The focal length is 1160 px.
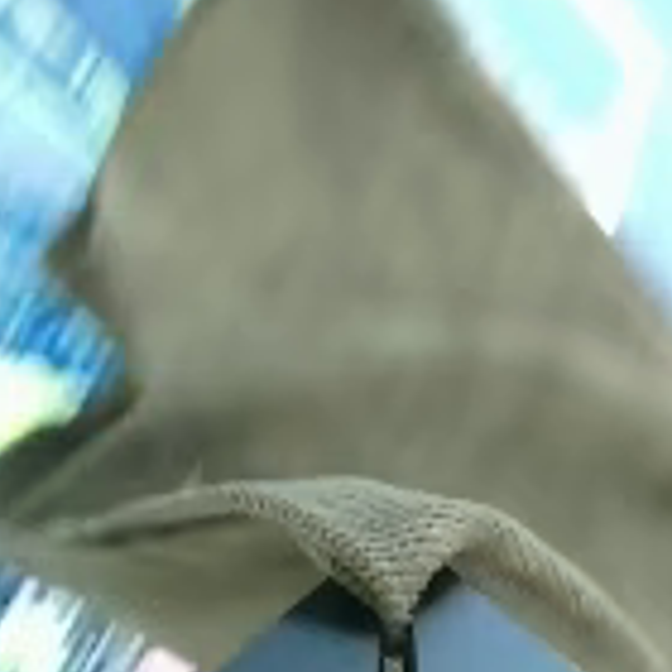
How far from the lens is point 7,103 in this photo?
369 millimetres

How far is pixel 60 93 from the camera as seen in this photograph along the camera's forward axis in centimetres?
38.2

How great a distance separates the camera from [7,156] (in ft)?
1.196

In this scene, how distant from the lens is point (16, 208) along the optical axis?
1.189ft
